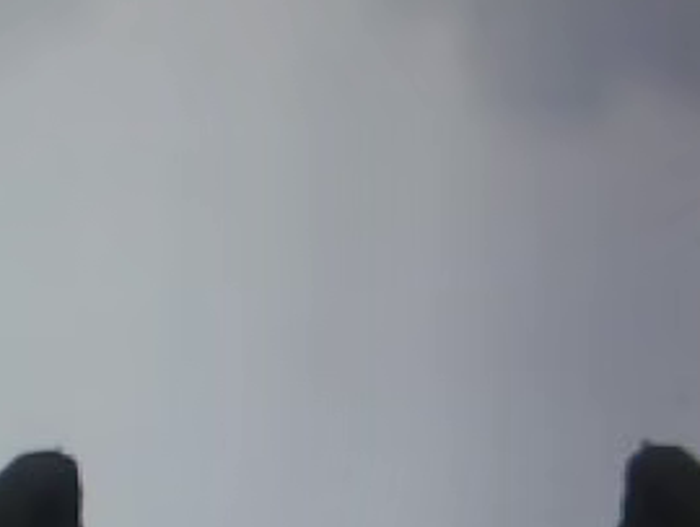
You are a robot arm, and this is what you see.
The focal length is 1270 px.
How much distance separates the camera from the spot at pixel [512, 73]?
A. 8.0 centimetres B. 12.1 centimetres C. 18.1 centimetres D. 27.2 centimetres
D.
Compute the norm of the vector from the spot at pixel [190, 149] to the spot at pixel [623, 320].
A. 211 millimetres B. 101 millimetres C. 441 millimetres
B.
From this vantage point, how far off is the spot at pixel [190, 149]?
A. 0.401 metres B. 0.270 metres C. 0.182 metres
B.
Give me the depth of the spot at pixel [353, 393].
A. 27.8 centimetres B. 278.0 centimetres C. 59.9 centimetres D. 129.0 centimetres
A.
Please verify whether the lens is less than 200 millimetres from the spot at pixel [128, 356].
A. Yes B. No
B.
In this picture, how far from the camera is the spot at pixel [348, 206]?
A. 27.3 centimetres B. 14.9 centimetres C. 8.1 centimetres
A.
